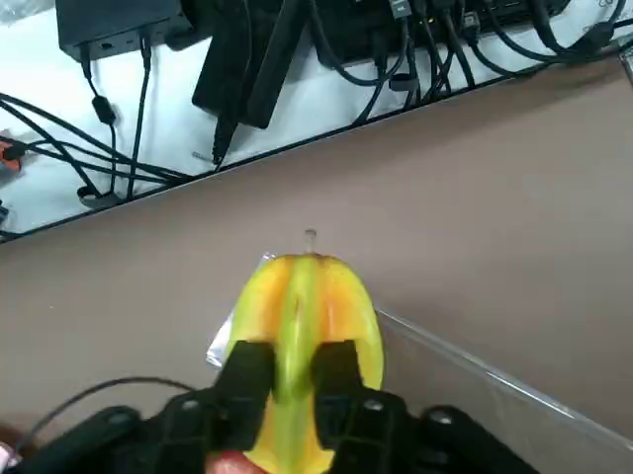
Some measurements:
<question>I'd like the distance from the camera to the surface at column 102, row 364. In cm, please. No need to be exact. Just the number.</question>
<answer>38</answer>
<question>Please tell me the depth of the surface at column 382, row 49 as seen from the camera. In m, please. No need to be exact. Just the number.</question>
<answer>0.37</answer>
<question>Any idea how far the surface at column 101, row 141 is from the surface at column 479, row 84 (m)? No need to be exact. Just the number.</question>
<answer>0.42</answer>
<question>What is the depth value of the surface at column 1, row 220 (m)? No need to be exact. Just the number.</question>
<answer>0.42</answer>
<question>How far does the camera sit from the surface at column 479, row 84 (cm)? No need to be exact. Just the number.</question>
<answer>39</answer>
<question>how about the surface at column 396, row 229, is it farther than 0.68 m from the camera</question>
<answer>No.</answer>
